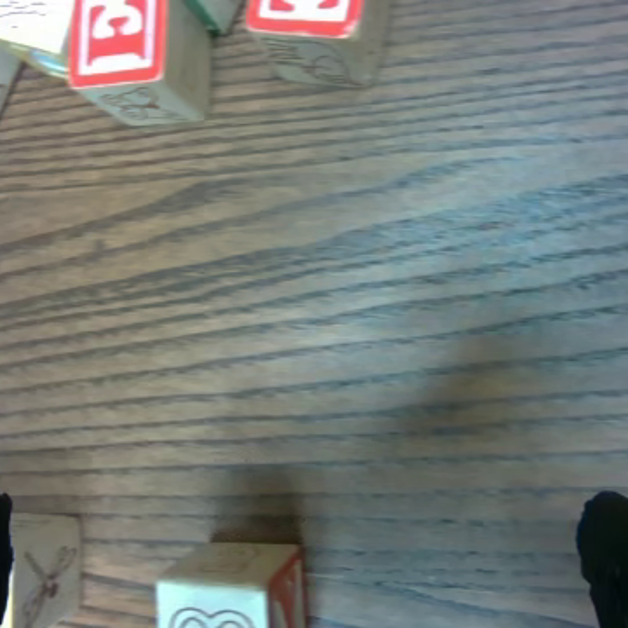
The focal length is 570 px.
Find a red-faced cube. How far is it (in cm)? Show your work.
Location: (138, 68)
Edges: (70, 62), (210, 62)
Size in pixels = 210 - 70 = 140 px
Actual size ~ 4.0 cm
Distance = focal length * actual size / size in pixels = 570 * 4.0 / 140 = 16.3 cm
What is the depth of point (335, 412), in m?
0.165
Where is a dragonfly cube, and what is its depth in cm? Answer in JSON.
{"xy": [232, 587], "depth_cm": 13.8}
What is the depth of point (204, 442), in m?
0.175
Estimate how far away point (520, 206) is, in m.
0.154
